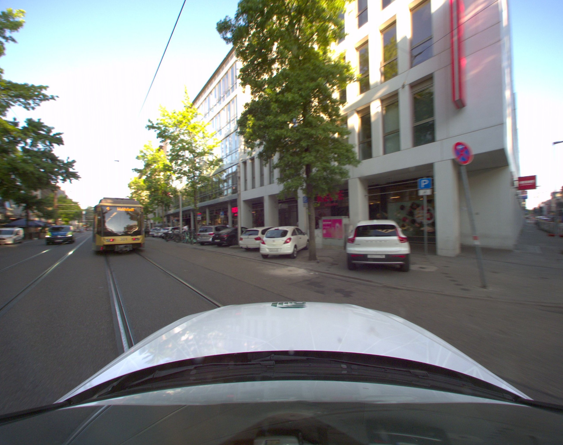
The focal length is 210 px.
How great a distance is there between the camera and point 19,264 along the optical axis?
32.4 feet

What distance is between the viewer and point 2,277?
23.7ft

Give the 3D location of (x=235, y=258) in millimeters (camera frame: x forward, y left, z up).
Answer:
(10524, 2270, -1741)

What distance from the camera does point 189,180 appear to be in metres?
19.0

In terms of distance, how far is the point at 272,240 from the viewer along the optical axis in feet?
32.2

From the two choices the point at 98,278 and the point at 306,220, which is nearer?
the point at 98,278

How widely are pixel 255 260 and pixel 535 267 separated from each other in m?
9.72

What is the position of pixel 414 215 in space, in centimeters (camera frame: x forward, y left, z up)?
(1251, -792, 42)

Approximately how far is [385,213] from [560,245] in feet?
30.9

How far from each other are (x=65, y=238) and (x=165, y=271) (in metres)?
24.1

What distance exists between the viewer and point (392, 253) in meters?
5.86

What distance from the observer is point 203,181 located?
21184 millimetres

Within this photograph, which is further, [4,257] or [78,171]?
[78,171]

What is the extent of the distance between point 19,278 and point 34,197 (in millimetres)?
38873

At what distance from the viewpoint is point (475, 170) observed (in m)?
10.2

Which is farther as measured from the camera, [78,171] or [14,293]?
[78,171]

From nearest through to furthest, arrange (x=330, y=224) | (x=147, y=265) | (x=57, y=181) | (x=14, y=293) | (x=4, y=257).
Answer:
(x=14, y=293), (x=147, y=265), (x=330, y=224), (x=4, y=257), (x=57, y=181)

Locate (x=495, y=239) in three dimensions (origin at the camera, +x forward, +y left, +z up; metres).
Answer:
(9.72, -10.01, -0.79)

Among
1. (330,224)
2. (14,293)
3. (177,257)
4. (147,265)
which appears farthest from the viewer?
(330,224)

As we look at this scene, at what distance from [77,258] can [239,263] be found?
30.2 ft

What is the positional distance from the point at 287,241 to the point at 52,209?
200 ft

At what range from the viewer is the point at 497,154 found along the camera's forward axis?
7.80 metres

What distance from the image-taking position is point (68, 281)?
20.8 feet
